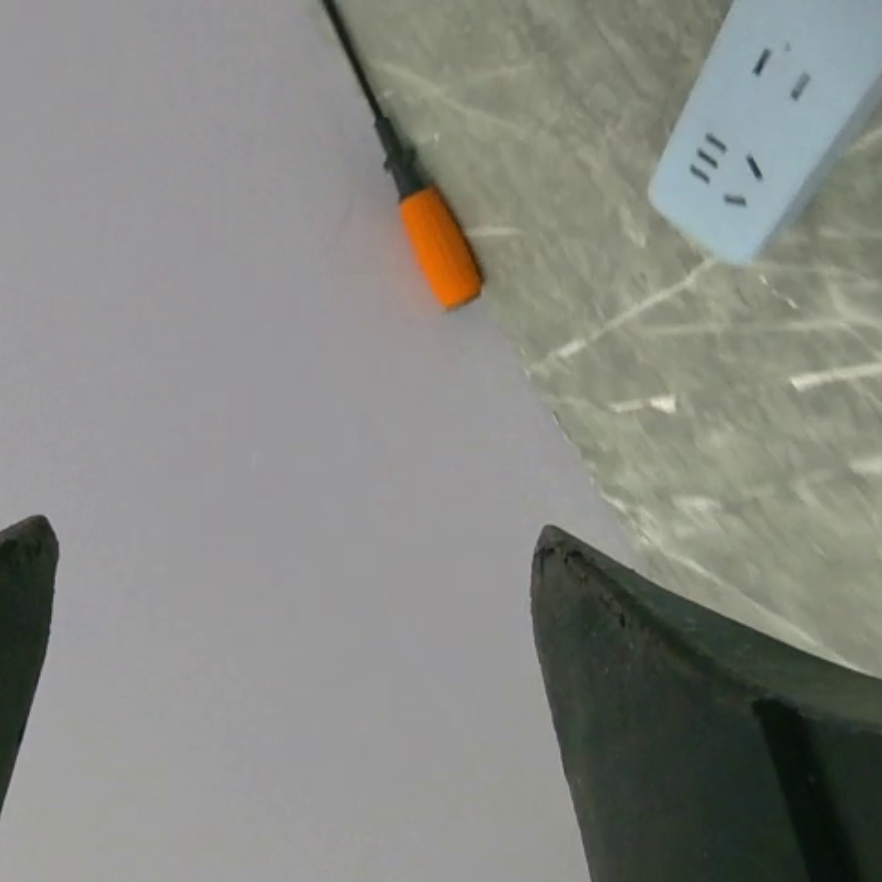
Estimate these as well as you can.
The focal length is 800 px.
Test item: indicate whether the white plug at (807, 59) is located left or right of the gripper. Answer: Should be right.
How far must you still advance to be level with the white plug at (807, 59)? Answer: The white plug at (807, 59): 13.2 cm.
